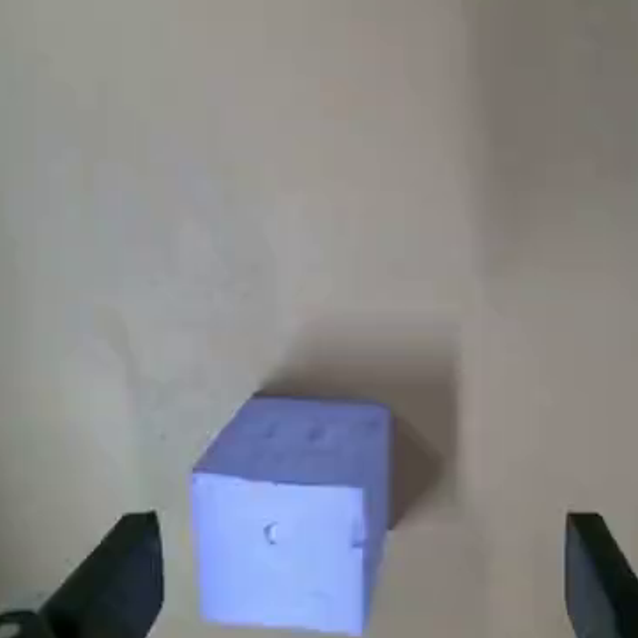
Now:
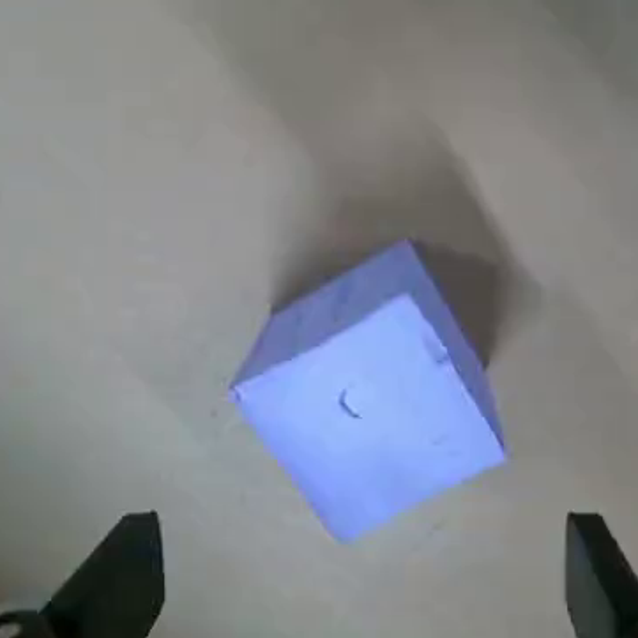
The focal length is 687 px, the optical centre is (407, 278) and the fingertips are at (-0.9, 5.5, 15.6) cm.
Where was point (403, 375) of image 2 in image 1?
[322, 538]
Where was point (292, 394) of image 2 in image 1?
[233, 506]
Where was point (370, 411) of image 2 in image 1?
[284, 547]
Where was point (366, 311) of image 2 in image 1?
[322, 479]
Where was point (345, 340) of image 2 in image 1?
[294, 490]
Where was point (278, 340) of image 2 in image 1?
[245, 443]
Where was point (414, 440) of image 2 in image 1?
[302, 585]
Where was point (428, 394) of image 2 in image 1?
[331, 563]
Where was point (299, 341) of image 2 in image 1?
[260, 463]
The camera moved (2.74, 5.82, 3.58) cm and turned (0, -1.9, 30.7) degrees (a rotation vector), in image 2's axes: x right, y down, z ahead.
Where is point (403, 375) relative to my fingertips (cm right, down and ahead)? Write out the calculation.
Same point in image 1: (322, 538)
Lens distortion: small
Corrected for the turn = (322, 538) rotated by (0, 1.9, -30.7) degrees = (488, 539)
Parallax in y = 539 - 375 = 164 px
Pixels from centre = 539 - 278 = 261 px
Depth = (focal length * move down - pixels from centre * move ahead) / parallax = (687 * 5.82 - 261 * 3.58) / 164 = (3998.34 - 934.38) / 164 = 3063.96 / 164 = 18.7 cm
Right of the camera = (x - centre x) * depth / focal length = (403 - 407) * 18.7 / 687 = -0.1 cm
Down from the camera = (y - centre y) * depth / focal length = (375 - 278) * 18.7 / 687 = 2.6 cm
Offset = (right, down, depth) - fingertips = (-0.1, 2.6, 18.7) - (-0.9, 5.5, 15.6) = (0.8, -2.9, 3.1) cm
Would closing now pinch that exact spot? no
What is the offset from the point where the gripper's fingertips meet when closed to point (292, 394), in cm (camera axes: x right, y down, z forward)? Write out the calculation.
Same point in image 1: (233, 506)
Lens distortion: small
Corrected for the turn = (233, 506) rotated by (0, 1.9, -30.7) degrees = (396, 556)
Parallax in y = 556 - 394 = 162 px
Pixels from centre = 556 - 278 = 278 px
Depth = (focal length * move down - pixels from centre * move ahead) / parallax = (687 * 5.82 - 278 * 3.58) / 162 = (3998.34 - 995.24) / 162 = 3003.1 / 162 = 18.5 cm
Right of the camera = (x - centre x) * depth / focal length = (292 - 407) * 18.5 / 687 = -3.1 cm
Down from the camera = (y - centre y) * depth / focal length = (394 - 278) * 18.5 / 687 = 3.1 cm
Offset = (right, down, depth) - fingertips = (-3.1, 3.1, 18.5) - (-0.9, 5.5, 15.6) = (-2.2, -2.4, 2.9) cm
Would closing now pinch that exact spot? no
